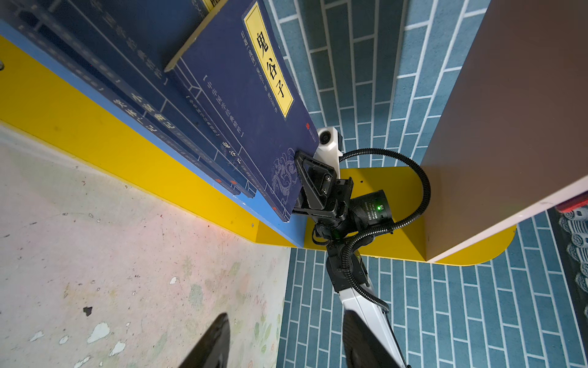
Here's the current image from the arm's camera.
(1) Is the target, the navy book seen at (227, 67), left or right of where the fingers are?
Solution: left
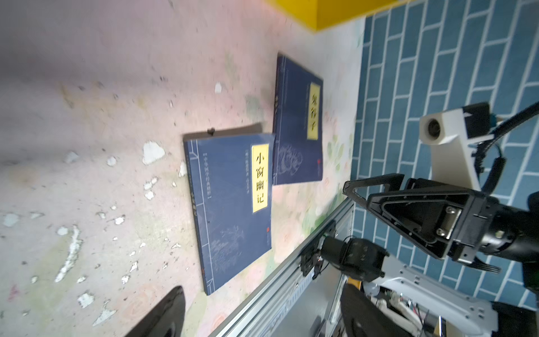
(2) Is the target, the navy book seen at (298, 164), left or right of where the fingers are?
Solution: right
